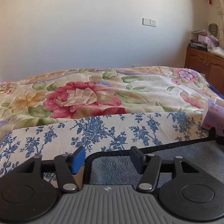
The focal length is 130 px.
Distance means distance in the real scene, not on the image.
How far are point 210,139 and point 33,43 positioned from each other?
1.608 m

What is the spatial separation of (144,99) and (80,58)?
3.647ft

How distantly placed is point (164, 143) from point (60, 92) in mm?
400

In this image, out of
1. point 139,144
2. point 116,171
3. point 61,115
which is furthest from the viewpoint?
point 61,115

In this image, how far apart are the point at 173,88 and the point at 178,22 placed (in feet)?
4.431

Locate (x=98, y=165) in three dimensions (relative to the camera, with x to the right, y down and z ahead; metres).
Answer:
(-0.020, 0.078, 0.177)

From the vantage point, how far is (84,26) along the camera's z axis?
1106mm

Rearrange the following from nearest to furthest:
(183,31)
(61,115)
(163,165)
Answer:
1. (163,165)
2. (61,115)
3. (183,31)

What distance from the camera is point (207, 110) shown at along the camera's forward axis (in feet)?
0.831

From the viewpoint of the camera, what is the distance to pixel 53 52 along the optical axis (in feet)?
3.893

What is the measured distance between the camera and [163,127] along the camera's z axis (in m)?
0.275

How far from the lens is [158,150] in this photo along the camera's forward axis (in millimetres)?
210

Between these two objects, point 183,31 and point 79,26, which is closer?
point 79,26

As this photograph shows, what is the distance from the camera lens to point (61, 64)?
1276 mm

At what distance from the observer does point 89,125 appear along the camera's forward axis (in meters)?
0.275

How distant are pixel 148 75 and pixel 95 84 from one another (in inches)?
10.82

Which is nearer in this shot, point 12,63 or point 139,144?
point 139,144

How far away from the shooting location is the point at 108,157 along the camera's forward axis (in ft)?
0.635

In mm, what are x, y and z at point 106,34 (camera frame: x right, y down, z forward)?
(-58, -831, 1190)

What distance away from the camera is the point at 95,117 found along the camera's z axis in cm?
29.4

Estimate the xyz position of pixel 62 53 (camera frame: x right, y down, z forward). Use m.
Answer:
(-0.524, -0.642, 1.217)

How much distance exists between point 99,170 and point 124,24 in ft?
4.720

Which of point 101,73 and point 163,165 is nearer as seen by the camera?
point 163,165
